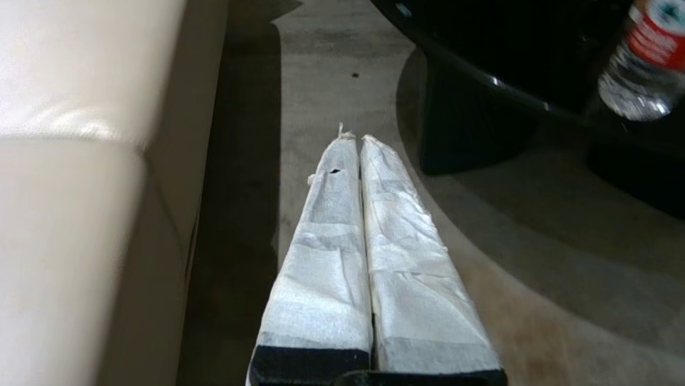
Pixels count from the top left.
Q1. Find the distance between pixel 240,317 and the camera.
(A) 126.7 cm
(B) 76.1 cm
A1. B

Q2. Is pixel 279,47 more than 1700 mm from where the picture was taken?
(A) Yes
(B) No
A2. B

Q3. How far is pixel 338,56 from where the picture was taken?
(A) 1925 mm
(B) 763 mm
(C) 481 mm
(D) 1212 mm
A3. D

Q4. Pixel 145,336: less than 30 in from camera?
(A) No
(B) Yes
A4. B

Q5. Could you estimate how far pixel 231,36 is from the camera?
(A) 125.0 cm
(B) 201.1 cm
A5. A

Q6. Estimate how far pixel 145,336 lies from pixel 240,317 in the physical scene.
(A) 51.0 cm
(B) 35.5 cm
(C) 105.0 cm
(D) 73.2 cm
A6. B

